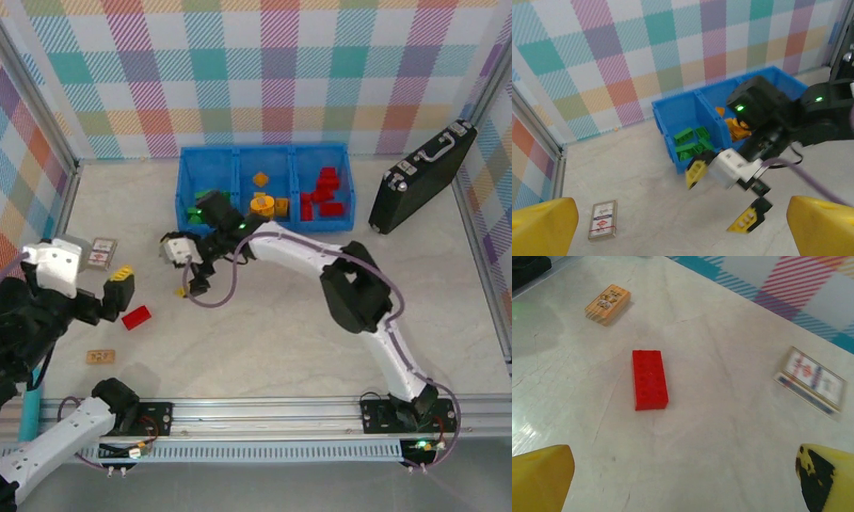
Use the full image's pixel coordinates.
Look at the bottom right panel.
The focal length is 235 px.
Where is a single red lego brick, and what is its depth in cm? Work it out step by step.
Pixel: (650, 379)
Opposite edges: (648, 350), (652, 409)
Apparent size = √((652 - 648)² + (409 - 350)²) = 59 px
Actual size ≈ 6.4 cm
Distance from the camera = focal length · actual size / apparent size = 235 · 6.4 / 59 = 25.5 cm
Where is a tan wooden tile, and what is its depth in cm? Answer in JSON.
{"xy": [607, 304], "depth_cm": 28.7}
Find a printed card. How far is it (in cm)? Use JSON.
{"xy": [812, 379], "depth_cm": 30.1}
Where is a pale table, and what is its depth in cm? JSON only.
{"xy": [732, 441], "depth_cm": 24.6}
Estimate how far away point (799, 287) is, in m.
0.416
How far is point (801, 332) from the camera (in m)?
0.384
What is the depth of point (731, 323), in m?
0.349
